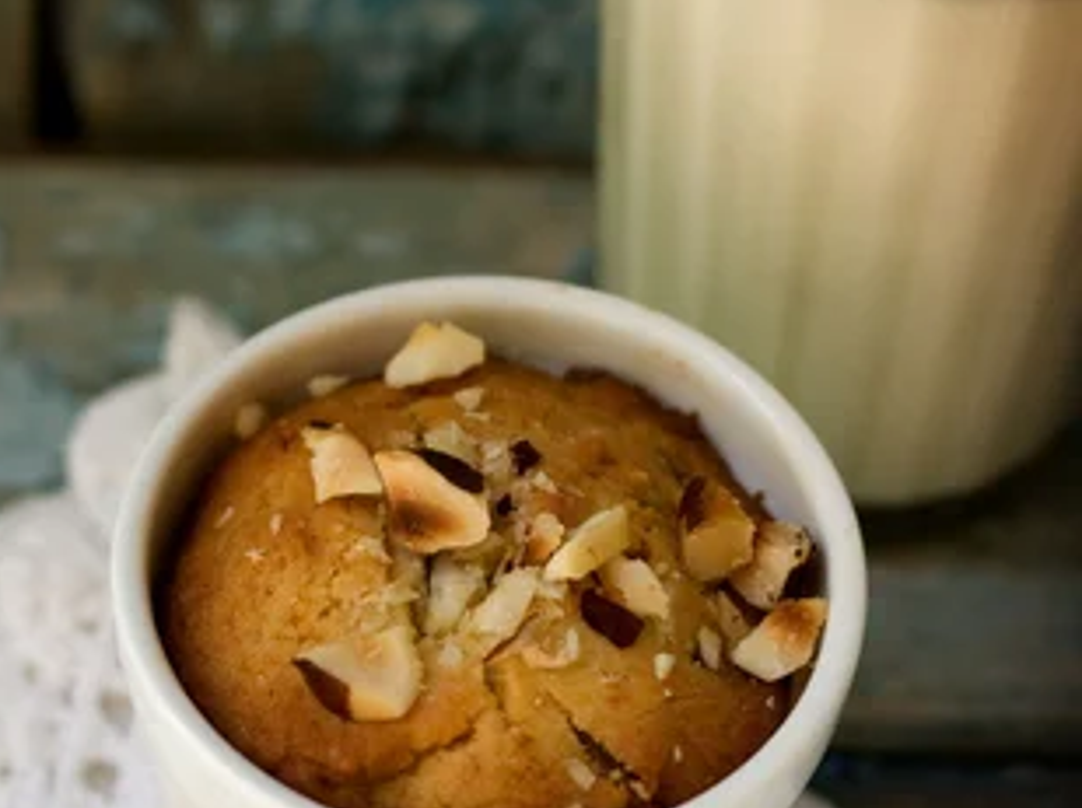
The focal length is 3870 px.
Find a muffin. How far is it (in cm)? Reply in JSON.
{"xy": [488, 599], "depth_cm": 43.7}
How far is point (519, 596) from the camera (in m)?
0.44
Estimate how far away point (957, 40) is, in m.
0.46
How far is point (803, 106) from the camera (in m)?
0.48
